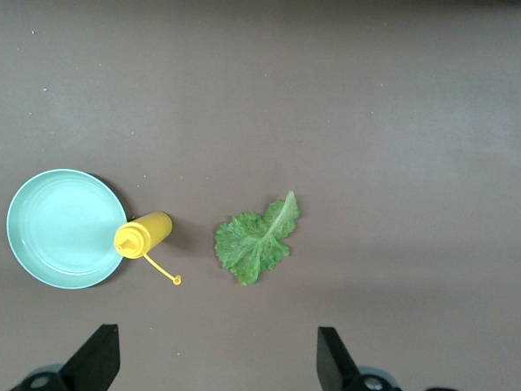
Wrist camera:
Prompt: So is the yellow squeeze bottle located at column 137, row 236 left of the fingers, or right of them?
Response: left

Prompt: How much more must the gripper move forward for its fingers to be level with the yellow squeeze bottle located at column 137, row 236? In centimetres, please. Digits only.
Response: 26

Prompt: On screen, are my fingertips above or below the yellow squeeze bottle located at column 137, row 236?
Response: below

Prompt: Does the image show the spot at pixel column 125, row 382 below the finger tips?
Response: yes

